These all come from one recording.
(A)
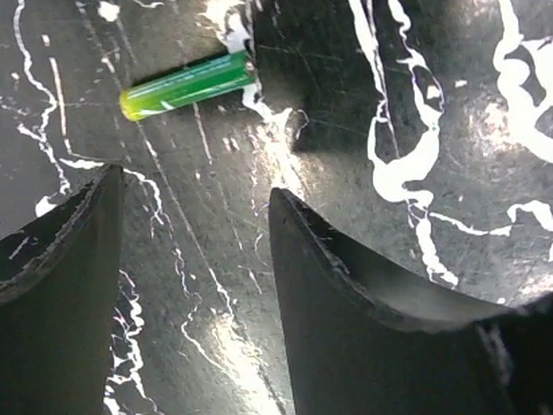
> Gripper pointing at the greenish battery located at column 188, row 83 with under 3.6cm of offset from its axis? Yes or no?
Yes.
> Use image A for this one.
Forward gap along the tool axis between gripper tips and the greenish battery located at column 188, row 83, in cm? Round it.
3cm.
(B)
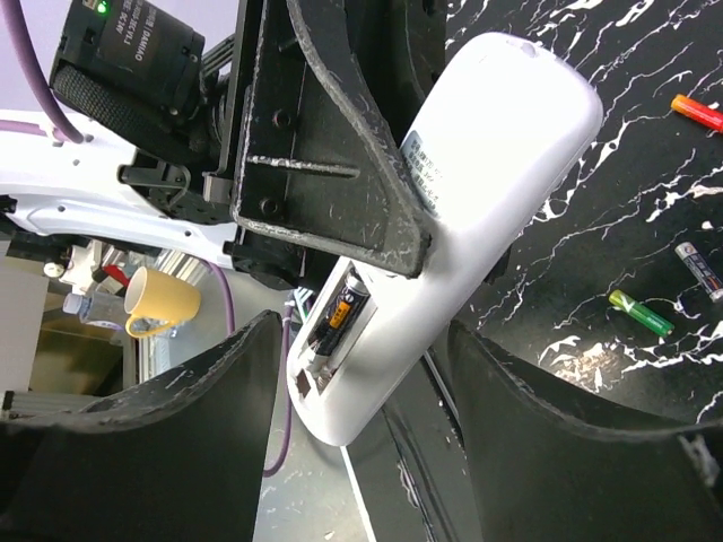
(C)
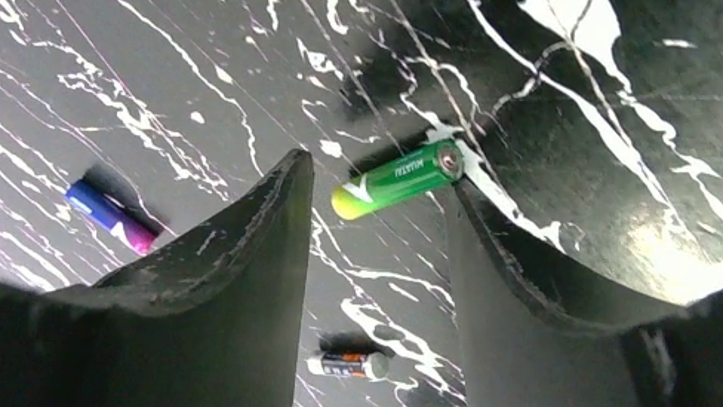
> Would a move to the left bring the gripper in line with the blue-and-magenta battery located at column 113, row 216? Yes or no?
Yes.
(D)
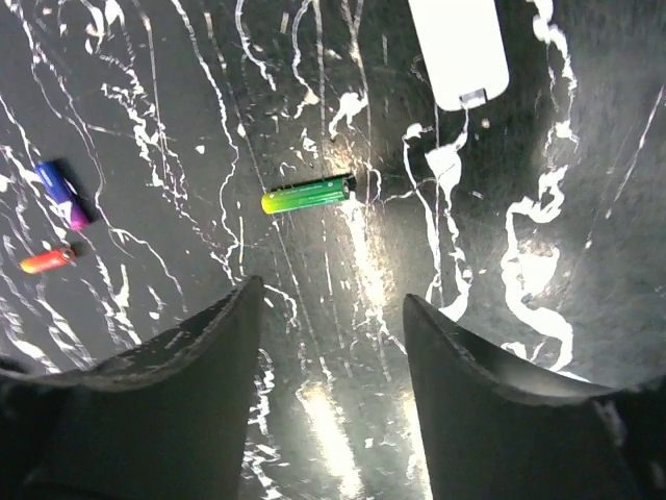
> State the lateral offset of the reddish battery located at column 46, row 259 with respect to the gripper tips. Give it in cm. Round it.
Left: 19cm.
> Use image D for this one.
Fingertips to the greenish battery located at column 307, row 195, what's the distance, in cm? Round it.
6cm.
